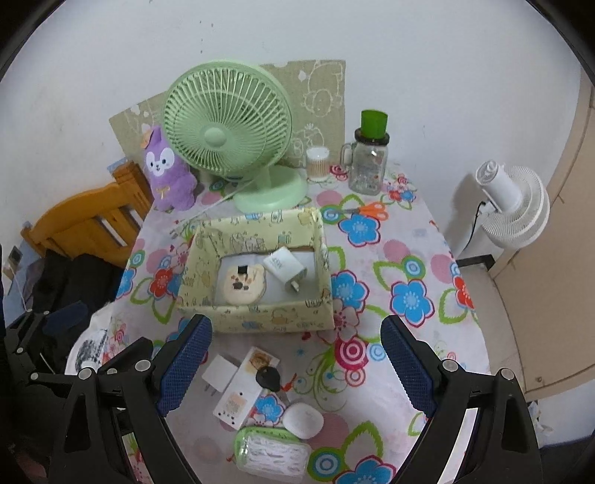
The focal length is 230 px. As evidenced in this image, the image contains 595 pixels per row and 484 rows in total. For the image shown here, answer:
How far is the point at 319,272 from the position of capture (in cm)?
30.5

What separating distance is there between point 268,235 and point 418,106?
1.648ft

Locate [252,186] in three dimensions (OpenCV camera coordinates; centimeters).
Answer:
(-9.9, -15.6, 50.4)

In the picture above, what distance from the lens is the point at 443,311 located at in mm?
317

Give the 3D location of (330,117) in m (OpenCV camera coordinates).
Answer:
(0.084, -0.329, 0.473)

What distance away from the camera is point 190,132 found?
0.281 meters

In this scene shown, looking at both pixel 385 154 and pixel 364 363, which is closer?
pixel 364 363

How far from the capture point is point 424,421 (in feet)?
0.728

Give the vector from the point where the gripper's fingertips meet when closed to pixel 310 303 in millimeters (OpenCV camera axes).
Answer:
(15, 17, 118)

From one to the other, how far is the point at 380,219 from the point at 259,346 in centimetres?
33.5

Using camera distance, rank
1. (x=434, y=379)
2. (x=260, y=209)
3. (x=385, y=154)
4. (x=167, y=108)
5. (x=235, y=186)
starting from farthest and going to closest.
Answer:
(x=235, y=186)
(x=260, y=209)
(x=385, y=154)
(x=167, y=108)
(x=434, y=379)

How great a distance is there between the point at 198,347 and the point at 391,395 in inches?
11.23

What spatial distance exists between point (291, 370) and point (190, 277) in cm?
19.3

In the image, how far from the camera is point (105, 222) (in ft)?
2.082

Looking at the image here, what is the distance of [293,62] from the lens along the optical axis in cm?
35.9

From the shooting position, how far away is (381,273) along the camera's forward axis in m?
0.373

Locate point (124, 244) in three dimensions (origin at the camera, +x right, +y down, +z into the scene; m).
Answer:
(-0.684, -0.041, 0.725)

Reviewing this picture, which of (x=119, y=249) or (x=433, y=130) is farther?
(x=119, y=249)

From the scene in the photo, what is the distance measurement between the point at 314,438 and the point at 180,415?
204 millimetres

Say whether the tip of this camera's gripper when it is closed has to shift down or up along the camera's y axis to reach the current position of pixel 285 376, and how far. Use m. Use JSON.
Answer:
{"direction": "down", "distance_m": 0.135}

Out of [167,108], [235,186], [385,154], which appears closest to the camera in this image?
[167,108]

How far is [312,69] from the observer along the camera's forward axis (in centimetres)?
37.6

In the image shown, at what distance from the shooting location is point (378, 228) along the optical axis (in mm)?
432

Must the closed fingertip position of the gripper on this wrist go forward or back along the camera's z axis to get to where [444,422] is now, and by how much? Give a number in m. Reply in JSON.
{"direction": "back", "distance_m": 0.088}

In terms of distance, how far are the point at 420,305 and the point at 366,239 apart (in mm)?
160

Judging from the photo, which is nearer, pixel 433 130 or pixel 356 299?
pixel 356 299

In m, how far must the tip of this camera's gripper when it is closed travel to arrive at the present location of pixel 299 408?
0.205
